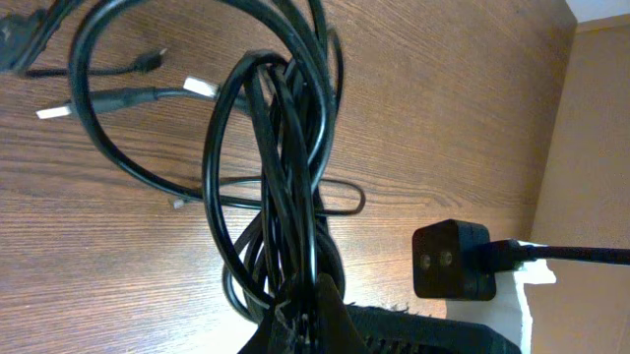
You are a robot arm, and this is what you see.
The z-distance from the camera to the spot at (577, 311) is 66 centimetres.
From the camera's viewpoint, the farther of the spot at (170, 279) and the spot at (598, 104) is the spot at (598, 104).
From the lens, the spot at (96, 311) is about 20 centimetres away.
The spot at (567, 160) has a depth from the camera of 69 centimetres.
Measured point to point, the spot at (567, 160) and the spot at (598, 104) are 13 centimetres apart.
